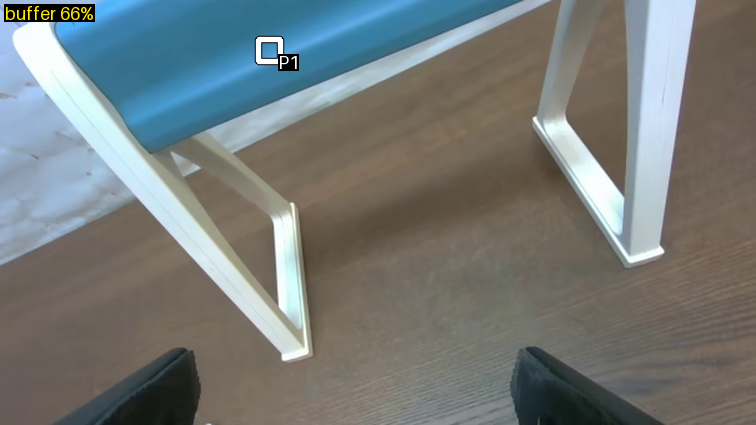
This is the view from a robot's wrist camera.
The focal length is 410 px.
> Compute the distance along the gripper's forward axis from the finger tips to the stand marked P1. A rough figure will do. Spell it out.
fourteen centimetres
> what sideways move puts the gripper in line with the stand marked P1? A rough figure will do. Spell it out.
left four centimetres
